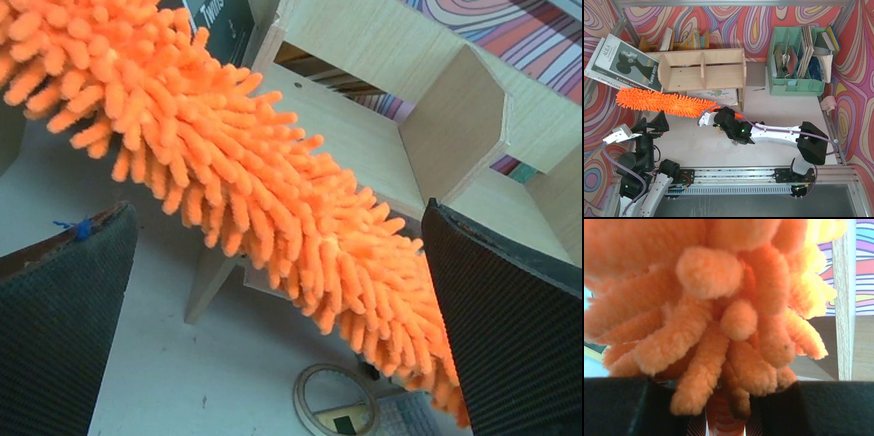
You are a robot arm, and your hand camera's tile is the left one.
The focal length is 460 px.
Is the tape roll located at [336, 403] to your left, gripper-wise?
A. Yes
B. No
B.

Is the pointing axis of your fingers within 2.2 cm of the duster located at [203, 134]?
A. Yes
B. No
B.

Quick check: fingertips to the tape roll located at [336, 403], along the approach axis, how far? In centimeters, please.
2.9 cm

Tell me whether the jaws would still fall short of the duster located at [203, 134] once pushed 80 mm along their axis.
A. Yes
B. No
B.

